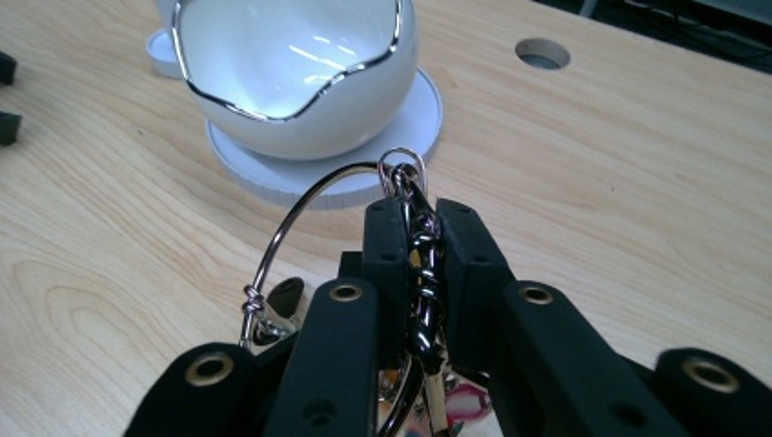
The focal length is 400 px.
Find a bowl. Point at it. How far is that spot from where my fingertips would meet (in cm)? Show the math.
Where the fingertips would meet: at (416, 241), depth ~ 11.2 cm
Bowl: at (299, 66), depth ~ 27.6 cm
Forward = object depth - fingertip depth = 27.6 - 11.2 = 16.4 cm
Right of the fingertips ~ -6.9 cm
Down from the fingertips ~ -11.2 cm
Straight-line distance = sqrt(forward**2 + right**2 + down**2) = sqrt(16.4**2 + (-6.9)**2 + (-11.2)**2) = 21.0 cm
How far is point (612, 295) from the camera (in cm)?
22.3
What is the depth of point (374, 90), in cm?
19.8
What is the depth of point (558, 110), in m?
0.312
